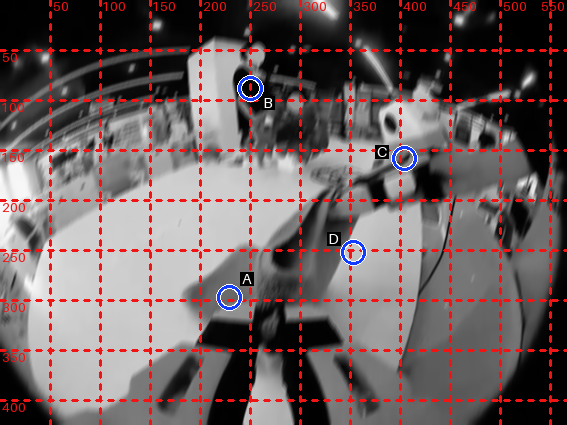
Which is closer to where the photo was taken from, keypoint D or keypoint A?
keypoint A

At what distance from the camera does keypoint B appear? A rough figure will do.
141 centimetres

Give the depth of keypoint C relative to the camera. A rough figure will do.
19 centimetres

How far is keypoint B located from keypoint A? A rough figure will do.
171 centimetres

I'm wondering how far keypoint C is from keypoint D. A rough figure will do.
24 centimetres

